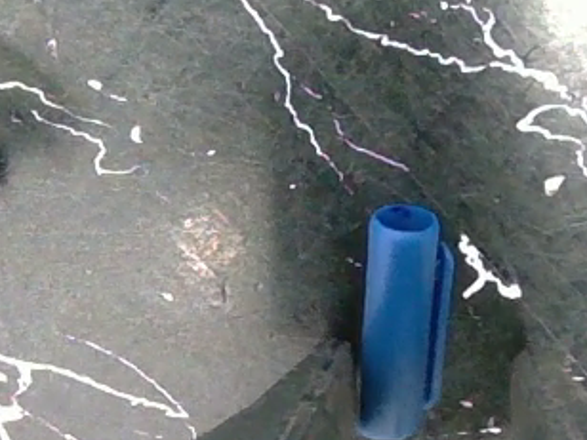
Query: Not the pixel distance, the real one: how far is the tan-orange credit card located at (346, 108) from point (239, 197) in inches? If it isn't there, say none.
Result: none
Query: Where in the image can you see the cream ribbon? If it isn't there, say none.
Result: none
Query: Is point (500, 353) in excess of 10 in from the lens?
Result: No
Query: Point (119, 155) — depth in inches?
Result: 5.3
